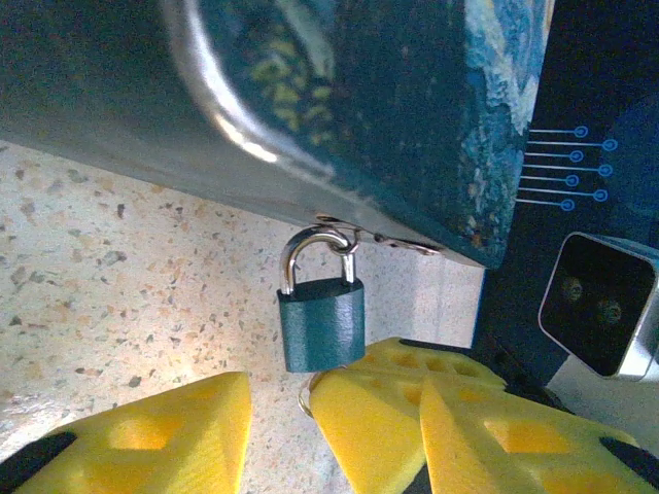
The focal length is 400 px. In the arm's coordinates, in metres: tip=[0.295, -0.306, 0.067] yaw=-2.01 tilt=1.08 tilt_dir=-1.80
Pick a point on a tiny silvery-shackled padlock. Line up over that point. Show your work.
Tiny silvery-shackled padlock: pixel (321, 311)
Going straight down, the gripper lands at: (171, 334)
Offset right in the image ≈ 0.016 m
Offset up in the image ≈ 0.011 m
Image right, in the arm's axes = (cos(yaw), sin(yaw)) = (cos(-2.01), sin(-2.01)) = (-0.425, -0.905)
Image up, in the arm's axes = (-sin(yaw), cos(yaw)) = (0.905, -0.425)
Move = offset right * image right + offset up * image up = 0.016 * (-0.425, -0.905) + 0.011 * (0.905, -0.425) = (0.003, -0.019) m
New position = tip + move = (0.295, -0.306) + (0.003, -0.019) = (0.298, -0.325) m
Distance to move = sqrt(0.003^2 + (-0.019)^2) = 0.019 m
Lined up already (within 0.02 m)? 0.019 < 0.02, so yes
